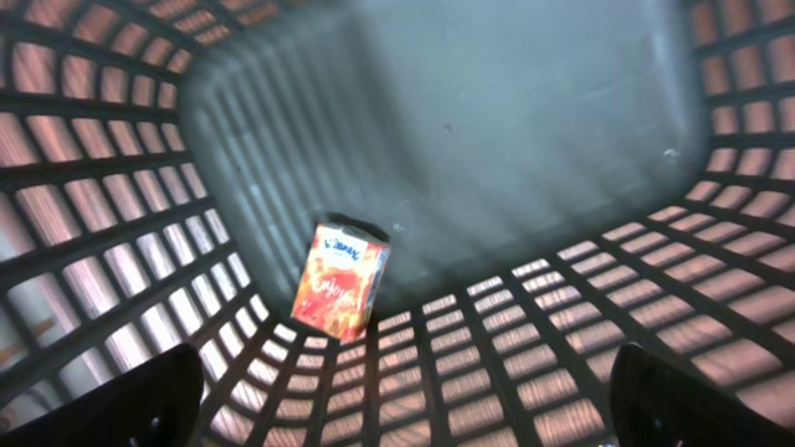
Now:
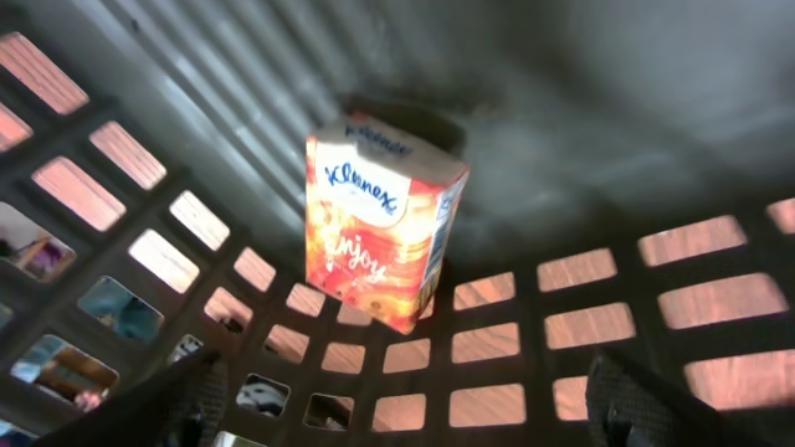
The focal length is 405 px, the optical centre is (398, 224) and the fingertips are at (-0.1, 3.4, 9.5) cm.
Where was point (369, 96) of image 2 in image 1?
[347, 214]
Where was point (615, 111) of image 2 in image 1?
[451, 232]
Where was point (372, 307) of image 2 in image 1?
[332, 325]
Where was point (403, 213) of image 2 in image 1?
[362, 259]
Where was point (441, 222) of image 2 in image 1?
[378, 268]
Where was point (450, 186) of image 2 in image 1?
[384, 248]
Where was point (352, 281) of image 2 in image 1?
[325, 306]
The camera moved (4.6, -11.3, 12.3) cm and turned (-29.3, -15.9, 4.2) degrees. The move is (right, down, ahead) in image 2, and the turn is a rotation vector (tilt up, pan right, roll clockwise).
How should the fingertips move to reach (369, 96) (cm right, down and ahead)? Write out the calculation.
In image 1: (347, 214)
Lens distortion: small
Corrected for the turn = (347, 214) rotated by (29.3, 15.9, -4.2) degrees = (454, -18)
Disparity in y = -18 − 96 = -114 px
Pixels from centre = -18 − 224 = -242 px
Depth = (focal length × move down − pixels from centre × move ahead) / disparity = (405 × (-11.3) − (-242) × 12.3) / (-114) = (-4576.5 − (-2976.6)) / (-114) = -1599.9 / (-114) = 14.0 cm
Right of the camera = (x − centre x) × depth / focal length = (369 − 398) × 14.0 / 405 = -1.0 cm
Down from the camera = (y − centre y) × depth / focal length = (96 − 224) × 14.0 / 405 = -4.4 cm
Offset = (right, down, depth) − fingertips = (-1.0, -4.4, 14.0) − (-0.1, 3.4, 9.5) = (-0.9, -7.8, 4.5) cm
Between the fingers? no
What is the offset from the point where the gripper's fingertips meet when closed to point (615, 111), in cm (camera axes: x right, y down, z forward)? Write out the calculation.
In image 1: (451, 232)
Lens distortion: small
Corrected for the turn = (451, 232) rotated by (29.3, 15.9, -4.2) degrees = (584, -14)
Disparity in y = -14 − 111 = -125 px
Pixels from centre = -14 − 224 = -238 px
Depth = (focal length × move down − pixels from centre × move ahead) / disparity = (405 × (-11.3) − (-238) × 12.3) / (-125) = (-4576.5 − (-2927.4)) / (-125) = -1649.1 / (-125) = 13.2 cm
Right of the camera = (x − centre x) × depth / focal length = (615 − 398) × 13.2 / 405 = 7.1 cm
Down from the camera = (y − centre y) × depth / focal length = (111 − 224) × 13.2 / 405 = -3.7 cm
Offset = (right, down, depth) − fingertips = (7.1, -3.7, 13.2) − (-0.1, 3.4, 9.5) = (7.2, -7.1, 3.7) cm
Between the fingers? no
